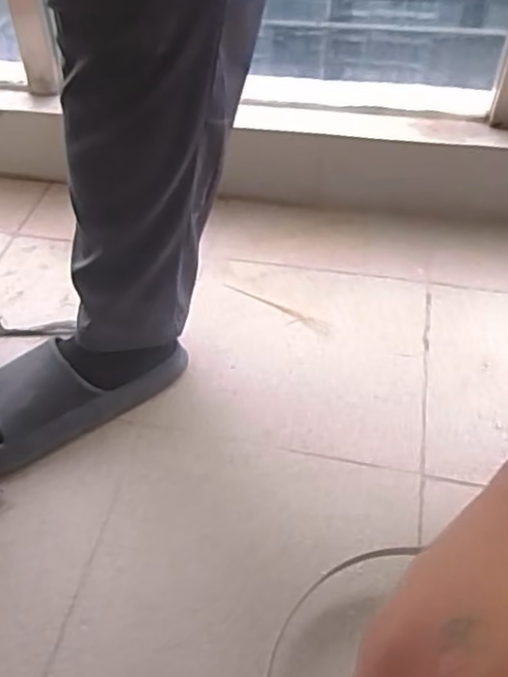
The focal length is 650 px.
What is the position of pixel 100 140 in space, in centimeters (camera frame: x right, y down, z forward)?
(-12.8, -16.4, 53.1)

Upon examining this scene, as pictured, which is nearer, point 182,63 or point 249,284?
point 182,63

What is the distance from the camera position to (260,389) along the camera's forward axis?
755 millimetres

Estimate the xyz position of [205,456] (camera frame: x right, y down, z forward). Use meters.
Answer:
(-0.053, 0.127, 0.687)

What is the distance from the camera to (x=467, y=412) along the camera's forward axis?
0.734 metres

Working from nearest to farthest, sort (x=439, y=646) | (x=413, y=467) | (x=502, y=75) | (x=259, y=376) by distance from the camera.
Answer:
(x=439, y=646), (x=413, y=467), (x=259, y=376), (x=502, y=75)

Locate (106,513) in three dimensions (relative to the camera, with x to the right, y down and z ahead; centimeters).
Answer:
(-14.9, 17.7, 63.7)

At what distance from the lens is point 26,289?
0.867 m

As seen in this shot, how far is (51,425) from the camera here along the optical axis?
66.7 cm

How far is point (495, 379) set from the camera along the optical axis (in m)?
0.768

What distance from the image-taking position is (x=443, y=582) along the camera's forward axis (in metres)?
0.165

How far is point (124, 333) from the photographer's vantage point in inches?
25.56

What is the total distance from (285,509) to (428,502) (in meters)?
0.141

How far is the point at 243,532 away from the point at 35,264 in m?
0.505

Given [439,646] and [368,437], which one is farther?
[368,437]

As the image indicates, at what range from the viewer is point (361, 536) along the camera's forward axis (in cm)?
62.9

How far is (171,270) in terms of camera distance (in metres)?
0.650

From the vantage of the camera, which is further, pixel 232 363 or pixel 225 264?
pixel 225 264

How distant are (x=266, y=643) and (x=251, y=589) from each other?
0.167ft

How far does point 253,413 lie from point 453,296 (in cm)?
31.4

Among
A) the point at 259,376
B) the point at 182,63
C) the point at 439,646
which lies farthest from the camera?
the point at 259,376

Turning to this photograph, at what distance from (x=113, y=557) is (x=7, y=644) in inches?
4.71

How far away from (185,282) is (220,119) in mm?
181
